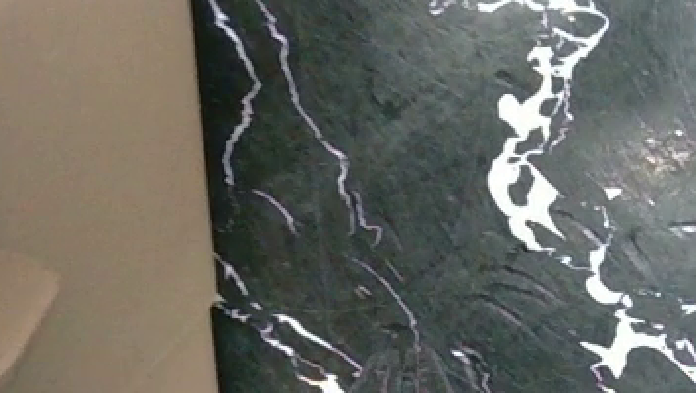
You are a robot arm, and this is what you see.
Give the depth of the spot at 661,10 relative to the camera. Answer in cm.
19.2 cm
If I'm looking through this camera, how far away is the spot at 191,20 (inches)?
8.8 in
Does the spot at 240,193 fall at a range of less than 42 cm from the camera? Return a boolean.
True
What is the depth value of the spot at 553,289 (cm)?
22.8 cm
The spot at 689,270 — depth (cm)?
21.3 cm
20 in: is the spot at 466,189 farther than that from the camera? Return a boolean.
False
